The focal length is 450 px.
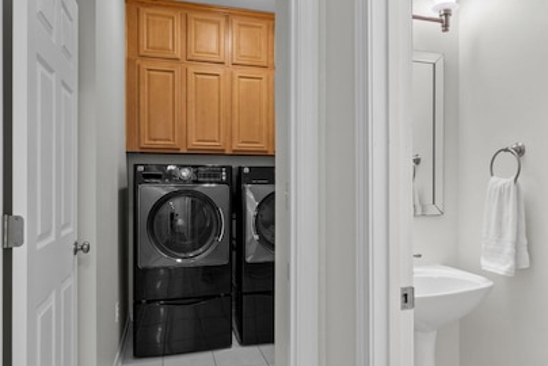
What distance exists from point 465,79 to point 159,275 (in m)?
2.34

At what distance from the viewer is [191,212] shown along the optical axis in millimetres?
3264

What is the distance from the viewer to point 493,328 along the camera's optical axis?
1.92 m

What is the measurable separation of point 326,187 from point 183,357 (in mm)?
2359

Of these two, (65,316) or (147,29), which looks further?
(147,29)

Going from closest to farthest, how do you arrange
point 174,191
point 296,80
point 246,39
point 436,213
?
point 296,80
point 436,213
point 174,191
point 246,39

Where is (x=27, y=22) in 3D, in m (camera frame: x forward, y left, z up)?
(1.31, 0.69, 0.45)

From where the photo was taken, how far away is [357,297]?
3.67ft

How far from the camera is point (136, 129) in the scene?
144 inches

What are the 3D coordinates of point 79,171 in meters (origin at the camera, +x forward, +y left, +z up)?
(2.14, 0.89, 0.05)

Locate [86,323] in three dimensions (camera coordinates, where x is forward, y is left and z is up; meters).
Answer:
(2.16, 0.87, -0.66)

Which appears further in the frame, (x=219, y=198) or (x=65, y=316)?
(x=219, y=198)

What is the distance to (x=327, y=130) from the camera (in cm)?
135

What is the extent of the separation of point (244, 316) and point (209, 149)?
1410mm

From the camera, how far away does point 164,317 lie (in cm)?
319

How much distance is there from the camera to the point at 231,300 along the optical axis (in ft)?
11.1

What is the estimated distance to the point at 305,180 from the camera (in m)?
1.36

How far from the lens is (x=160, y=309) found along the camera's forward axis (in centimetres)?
318

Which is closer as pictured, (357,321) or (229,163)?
(357,321)

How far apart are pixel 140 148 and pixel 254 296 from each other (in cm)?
149

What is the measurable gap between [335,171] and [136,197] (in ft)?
7.02

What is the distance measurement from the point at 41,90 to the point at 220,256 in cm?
208

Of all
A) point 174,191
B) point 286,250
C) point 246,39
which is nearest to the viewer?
point 286,250
